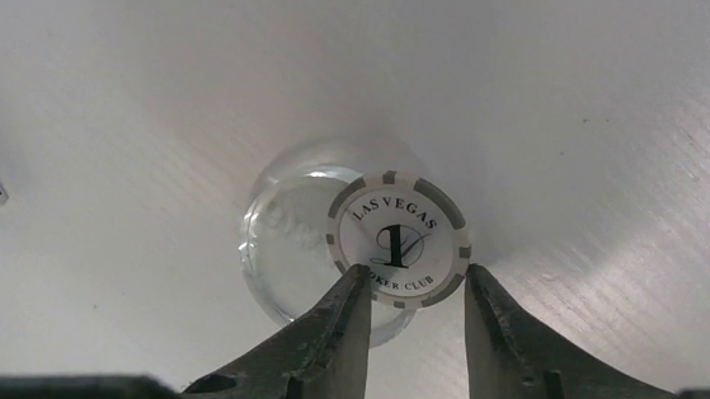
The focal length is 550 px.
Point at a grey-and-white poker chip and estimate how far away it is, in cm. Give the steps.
Pixel: (398, 226)
Edges: (343, 190), (457, 286)
Size in the image = sqrt((457 - 343)^2 + (286 - 190)^2) = 149 px
Actual size: about 4.0 cm
Depth = focal length * actual size / size in the image = 550 * 4.0 / 149 = 14.8 cm
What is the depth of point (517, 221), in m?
0.15
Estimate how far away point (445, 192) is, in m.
0.15
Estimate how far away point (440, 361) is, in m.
0.17
